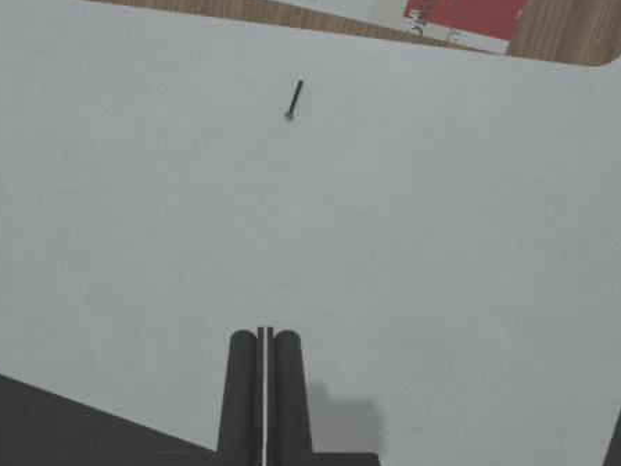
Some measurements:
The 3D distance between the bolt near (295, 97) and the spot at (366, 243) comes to 0.130 m.
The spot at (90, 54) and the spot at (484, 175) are 0.354 m apart.
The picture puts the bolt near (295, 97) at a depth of 0.305 m.
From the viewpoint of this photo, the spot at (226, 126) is 0.321 m away.
